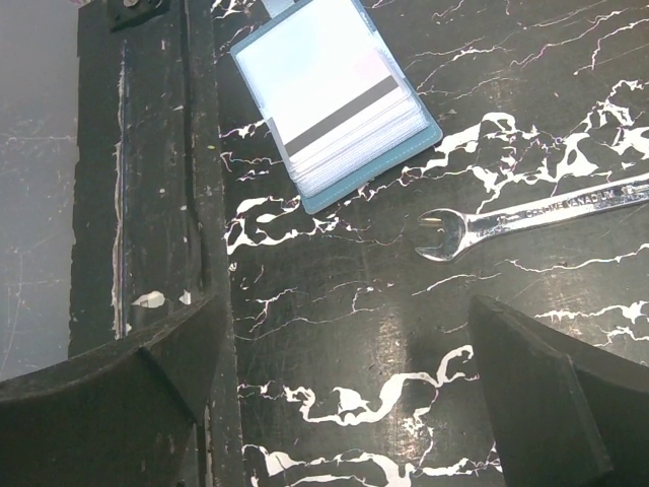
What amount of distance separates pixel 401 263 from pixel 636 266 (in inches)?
5.11

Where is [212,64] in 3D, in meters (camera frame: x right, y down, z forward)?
(-0.096, -0.155, 0.388)

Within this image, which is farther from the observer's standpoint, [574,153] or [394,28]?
[394,28]

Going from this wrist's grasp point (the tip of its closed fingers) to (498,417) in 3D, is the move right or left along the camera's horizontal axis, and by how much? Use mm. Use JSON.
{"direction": "right", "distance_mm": 41}

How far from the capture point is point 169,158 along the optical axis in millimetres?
382

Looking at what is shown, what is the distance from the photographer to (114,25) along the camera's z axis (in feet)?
1.473

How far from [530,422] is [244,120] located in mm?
315

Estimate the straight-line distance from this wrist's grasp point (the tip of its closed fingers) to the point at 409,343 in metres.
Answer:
0.128

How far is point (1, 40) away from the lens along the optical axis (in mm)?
527

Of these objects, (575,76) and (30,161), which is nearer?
(575,76)

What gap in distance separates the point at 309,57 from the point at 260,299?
0.583 feet

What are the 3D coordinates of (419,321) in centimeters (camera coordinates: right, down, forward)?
(5.8, 4.7, 26.3)

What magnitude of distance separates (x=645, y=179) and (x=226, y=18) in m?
0.350

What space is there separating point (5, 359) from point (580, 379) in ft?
1.503

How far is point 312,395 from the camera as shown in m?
0.279

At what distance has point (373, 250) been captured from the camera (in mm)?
286

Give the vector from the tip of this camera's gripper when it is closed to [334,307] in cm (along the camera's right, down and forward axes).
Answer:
(-0.1, 2.1, 13.8)

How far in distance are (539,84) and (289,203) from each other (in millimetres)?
183

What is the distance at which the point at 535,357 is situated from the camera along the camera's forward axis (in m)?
0.092

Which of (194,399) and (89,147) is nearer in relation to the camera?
(194,399)

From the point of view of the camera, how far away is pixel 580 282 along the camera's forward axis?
9.18 inches

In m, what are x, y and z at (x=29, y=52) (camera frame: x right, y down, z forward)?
(-0.321, -0.209, 0.498)

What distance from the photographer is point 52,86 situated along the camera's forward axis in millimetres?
466

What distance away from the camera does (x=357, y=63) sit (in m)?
0.302

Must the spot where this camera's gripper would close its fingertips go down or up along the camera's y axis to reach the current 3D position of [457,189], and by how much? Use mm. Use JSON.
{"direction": "up", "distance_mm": 55}

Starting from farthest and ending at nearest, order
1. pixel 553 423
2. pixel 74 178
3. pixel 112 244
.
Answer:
pixel 74 178 → pixel 112 244 → pixel 553 423

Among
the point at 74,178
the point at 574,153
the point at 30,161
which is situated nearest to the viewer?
the point at 574,153
